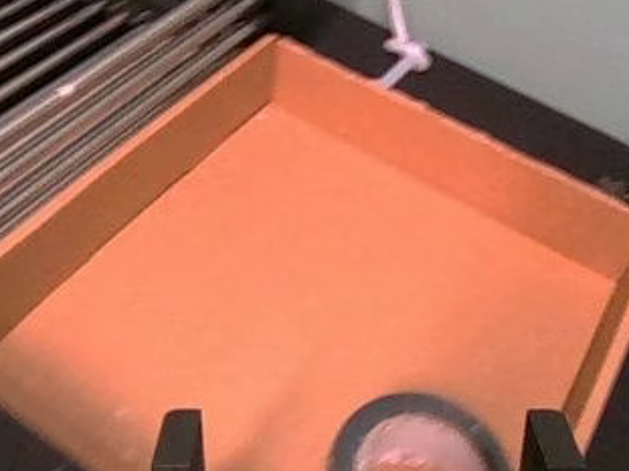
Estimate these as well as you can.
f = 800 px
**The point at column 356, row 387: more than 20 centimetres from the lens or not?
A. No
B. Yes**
B

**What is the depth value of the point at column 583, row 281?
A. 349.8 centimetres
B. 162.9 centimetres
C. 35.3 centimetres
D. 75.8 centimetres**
C

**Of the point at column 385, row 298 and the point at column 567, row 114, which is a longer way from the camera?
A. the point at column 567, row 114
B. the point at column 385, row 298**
A

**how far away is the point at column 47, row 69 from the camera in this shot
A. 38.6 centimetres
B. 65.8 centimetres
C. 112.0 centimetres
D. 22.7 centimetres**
A

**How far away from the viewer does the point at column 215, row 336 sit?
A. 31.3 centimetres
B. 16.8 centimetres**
A

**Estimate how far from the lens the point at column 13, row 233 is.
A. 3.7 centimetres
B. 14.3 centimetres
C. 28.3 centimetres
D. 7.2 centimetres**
C

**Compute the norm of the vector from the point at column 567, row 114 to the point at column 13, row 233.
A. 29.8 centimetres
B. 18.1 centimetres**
A

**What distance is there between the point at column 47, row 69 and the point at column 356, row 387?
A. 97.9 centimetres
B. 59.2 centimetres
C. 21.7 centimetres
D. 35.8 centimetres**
C

